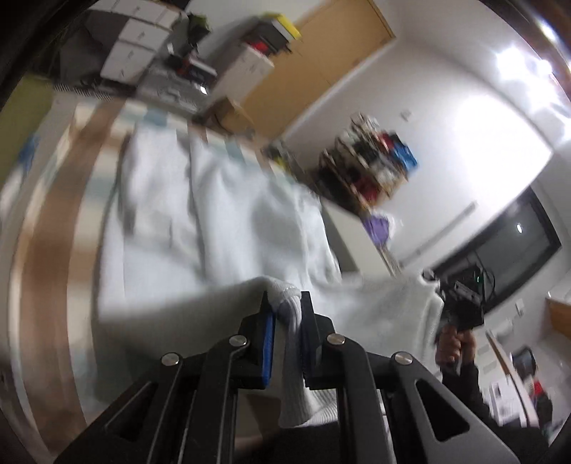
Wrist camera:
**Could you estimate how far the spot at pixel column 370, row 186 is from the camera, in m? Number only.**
1.504

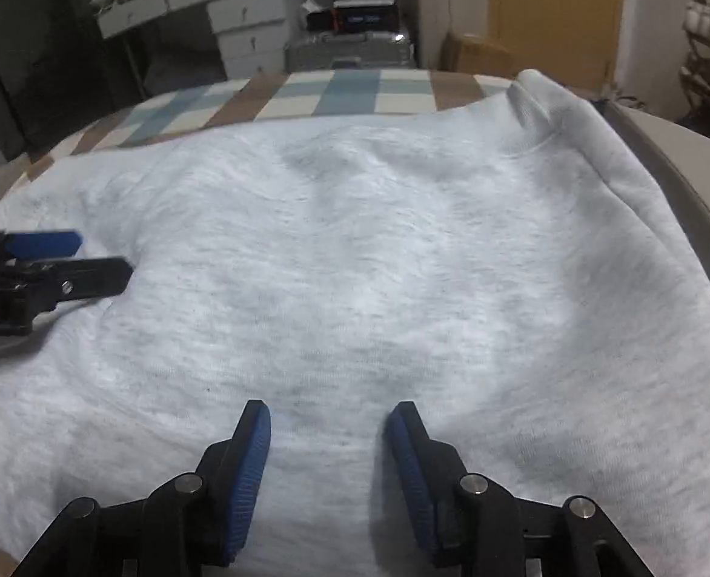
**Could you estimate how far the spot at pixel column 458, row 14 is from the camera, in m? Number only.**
1.088

